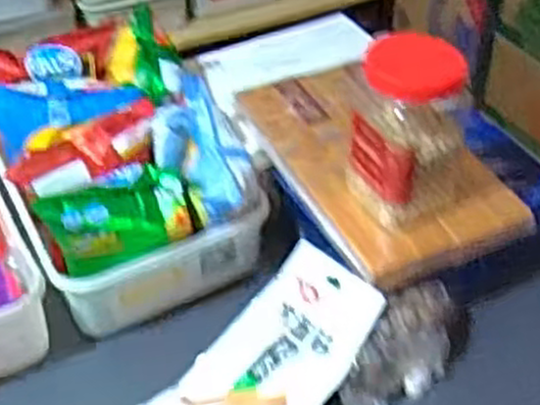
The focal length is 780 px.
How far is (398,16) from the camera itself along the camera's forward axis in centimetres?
185.4

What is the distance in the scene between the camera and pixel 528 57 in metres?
1.496

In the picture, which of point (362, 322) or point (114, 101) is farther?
point (114, 101)

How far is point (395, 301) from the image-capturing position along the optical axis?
75.0 centimetres

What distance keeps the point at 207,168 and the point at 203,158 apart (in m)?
0.012

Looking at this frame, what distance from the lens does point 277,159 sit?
2.837 feet

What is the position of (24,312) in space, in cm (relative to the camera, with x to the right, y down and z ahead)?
(-22.9, 10.3, 77.9)

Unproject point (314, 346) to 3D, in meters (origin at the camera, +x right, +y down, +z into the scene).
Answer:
(0.043, 0.138, 0.752)

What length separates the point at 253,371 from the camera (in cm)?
75.4

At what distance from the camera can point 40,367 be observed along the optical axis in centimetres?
81.1

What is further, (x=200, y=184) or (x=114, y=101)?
(x=114, y=101)

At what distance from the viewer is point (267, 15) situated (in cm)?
174.0

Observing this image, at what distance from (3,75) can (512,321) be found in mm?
650

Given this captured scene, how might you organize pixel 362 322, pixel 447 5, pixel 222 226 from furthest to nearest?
pixel 447 5
pixel 222 226
pixel 362 322

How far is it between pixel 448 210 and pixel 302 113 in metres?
0.219

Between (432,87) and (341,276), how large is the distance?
0.675ft

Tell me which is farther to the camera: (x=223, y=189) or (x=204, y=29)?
(x=204, y=29)

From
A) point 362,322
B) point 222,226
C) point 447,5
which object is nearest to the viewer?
point 362,322

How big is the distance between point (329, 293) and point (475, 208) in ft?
0.578

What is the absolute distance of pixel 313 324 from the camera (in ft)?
2.512

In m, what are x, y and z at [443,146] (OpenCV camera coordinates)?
(0.164, -0.053, 0.722)

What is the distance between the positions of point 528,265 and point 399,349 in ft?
0.885

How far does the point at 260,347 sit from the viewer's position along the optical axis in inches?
30.21
